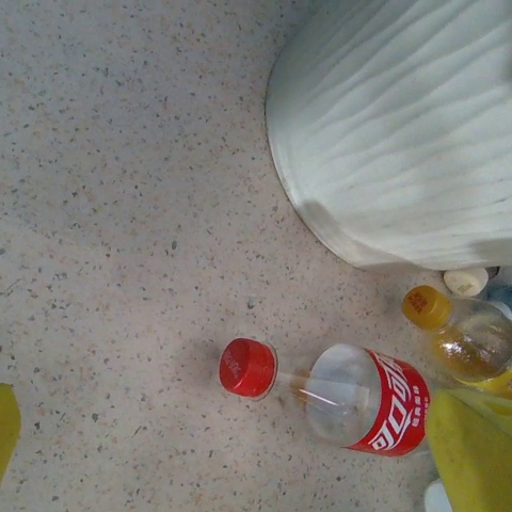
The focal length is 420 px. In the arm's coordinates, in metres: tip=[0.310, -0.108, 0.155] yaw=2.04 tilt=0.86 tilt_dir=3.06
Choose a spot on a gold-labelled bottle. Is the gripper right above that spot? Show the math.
Gold-labelled bottle: pixel (482, 349)
Spot straight below the gripper: (77, 375)
Gap right in the image: about 0.276 m
Gap up in the image: about 0.016 m
Image right, in the arm's axes = (cos(yaw), sin(yaw)) = (cos(2.04), sin(2.04)) = (-0.452, 0.892)
Image up, in the arm's axes = (-sin(yaw), cos(yaw)) = (-0.892, -0.452)
Move = gap right * image right + gap up * image up = 0.276 * (-0.452, 0.892) + 0.016 * (-0.892, -0.452) = (-0.139, 0.239) m
Goal = tip + move = (0.310, -0.108) + (-0.139, 0.239) = (0.171, 0.131) m
Length of the move = sqrt((-0.139)^2 + 0.239^2) = 0.276 m
Lined up (within 0.02 m)? 0.276 >= 0.02, so no
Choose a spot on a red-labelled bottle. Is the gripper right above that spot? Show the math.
Red-labelled bottle: pixel (363, 399)
Spot straight below the gripper: (77, 375)
Gap right in the image: about 0.148 m
Gap up in the image: about -0.013 m
Image right, in the arm's axes = (cos(yaw), sin(yaw)) = (cos(2.04), sin(2.04)) = (-0.452, 0.892)
Image up, in the arm's axes = (-sin(yaw), cos(yaw)) = (-0.892, -0.452)
Move = gap right * image right + gap up * image up = 0.148 * (-0.452, 0.892) + (-0.013) * (-0.892, -0.452) = (-0.055, 0.138) m
Goal = tip + move = (0.310, -0.108) + (-0.055, 0.138) = (0.255, 0.030) m
Length of the move = sqrt((-0.055)^2 + 0.138^2) = 0.149 m
Lined up (within 0.02 m)? 0.149 >= 0.02, so no
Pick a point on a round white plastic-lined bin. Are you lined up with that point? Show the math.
Round white plastic-lined bin: pixel (413, 107)
Spot straight below the gripper: (77, 375)
Gap right in the image: about 0.123 m
Gap up in the image: about 0.129 m
Image right, in the arm's axes = (cos(yaw), sin(yaw)) = (cos(2.04), sin(2.04)) = (-0.452, 0.892)
Image up, in the arm's axes = (-sin(yaw), cos(yaw)) = (-0.892, -0.452)
Move = gap right * image right + gap up * image up = 0.123 * (-0.452, 0.892) + 0.129 * (-0.892, -0.452) = (-0.171, 0.051) m
Goal = tip + move = (0.310, -0.108) + (-0.171, 0.051) = (0.139, -0.057) m
Length of the move = sqrt((-0.171)^2 + 0.051^2) = 0.178 m
Lined up (within 0.02 m)? 0.178 >= 0.02, so no
